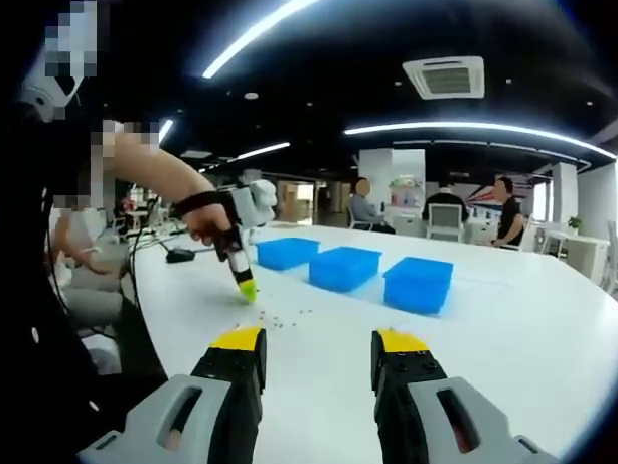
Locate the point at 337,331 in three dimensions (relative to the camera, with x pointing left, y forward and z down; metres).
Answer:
(-0.039, 0.275, 0.141)

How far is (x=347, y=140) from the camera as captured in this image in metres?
4.497

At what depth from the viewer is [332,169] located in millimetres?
4511

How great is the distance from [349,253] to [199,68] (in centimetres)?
279.2

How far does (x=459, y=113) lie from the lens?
2331 mm

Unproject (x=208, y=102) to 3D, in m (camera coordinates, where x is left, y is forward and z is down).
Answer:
(1.680, 2.758, -2.139)

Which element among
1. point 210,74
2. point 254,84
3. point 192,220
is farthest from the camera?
point 254,84

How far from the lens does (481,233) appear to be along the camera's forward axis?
86.53 inches

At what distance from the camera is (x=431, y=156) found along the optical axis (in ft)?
13.883

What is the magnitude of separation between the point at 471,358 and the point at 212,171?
5577mm

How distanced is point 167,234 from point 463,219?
293.5cm

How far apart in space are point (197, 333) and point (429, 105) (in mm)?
3553

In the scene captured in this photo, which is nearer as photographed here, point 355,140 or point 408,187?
point 408,187

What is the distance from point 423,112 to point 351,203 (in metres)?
1.983

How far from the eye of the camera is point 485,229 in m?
2.163

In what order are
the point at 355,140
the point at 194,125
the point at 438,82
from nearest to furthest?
the point at 438,82 → the point at 194,125 → the point at 355,140

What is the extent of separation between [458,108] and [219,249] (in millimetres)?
3573

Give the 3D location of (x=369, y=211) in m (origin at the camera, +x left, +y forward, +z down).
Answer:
(-0.857, 2.911, -0.285)

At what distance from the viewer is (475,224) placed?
7.407 ft

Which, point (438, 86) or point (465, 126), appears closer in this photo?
point (438, 86)

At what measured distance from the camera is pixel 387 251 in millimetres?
767

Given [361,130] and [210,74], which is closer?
[210,74]

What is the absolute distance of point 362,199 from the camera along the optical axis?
290.8cm
